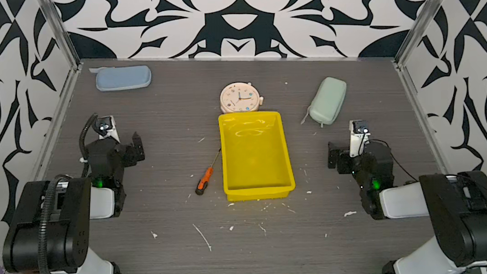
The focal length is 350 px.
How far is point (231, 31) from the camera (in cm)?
118.8
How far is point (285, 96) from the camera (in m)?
1.128
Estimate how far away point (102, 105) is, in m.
1.123
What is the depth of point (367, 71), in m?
1.244
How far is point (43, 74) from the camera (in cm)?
110.4
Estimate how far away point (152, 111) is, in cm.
109.7
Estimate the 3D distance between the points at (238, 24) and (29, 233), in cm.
88.5
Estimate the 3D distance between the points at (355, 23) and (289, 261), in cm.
78.2
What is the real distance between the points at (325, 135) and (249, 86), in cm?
27.9
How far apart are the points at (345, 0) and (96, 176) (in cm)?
89.3
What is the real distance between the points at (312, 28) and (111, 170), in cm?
80.0
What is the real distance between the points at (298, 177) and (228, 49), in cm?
52.2
